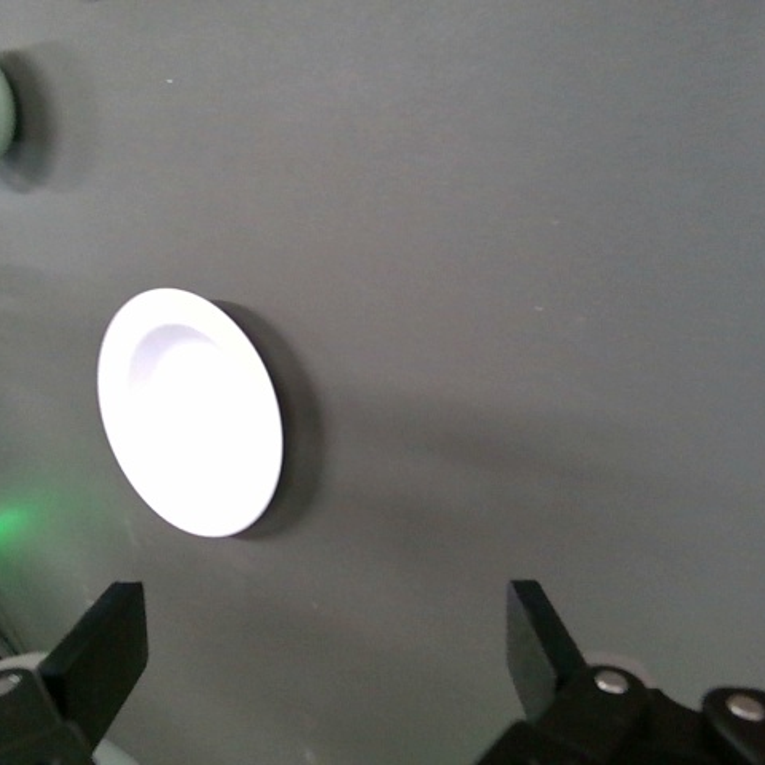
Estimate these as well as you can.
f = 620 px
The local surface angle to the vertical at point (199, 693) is 90°.
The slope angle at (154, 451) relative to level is 24°.
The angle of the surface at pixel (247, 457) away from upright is 68°.
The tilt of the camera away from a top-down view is 32°.
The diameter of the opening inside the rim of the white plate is 20 centimeters.
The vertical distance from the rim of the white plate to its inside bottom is 3 centimeters.
